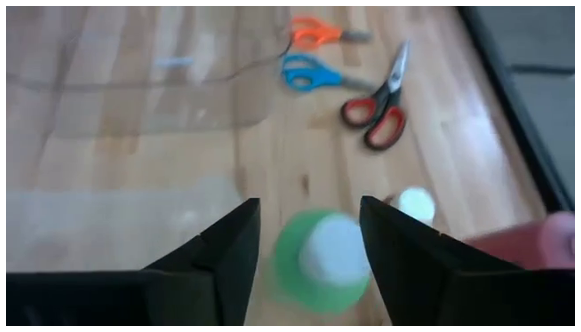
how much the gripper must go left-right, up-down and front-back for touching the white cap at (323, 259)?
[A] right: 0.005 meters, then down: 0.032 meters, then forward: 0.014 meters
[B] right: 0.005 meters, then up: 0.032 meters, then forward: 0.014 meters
A
